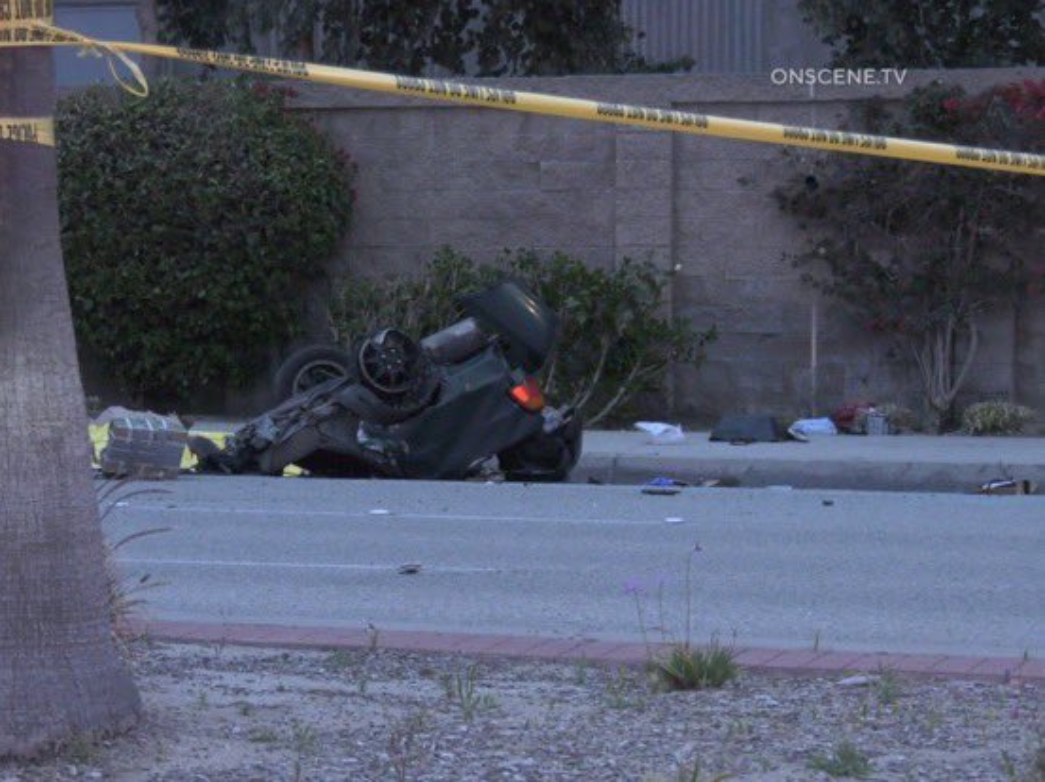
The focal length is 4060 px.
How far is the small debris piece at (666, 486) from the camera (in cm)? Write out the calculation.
Edge pixels: (643, 486), (686, 486)
Physical size: about 29.8 cm
Apparent size = 686 - 643 = 43 px
Distance from the camera = focal length * physical size / apparent size = 4060 * 29.8 / 43 = 2813.7 cm
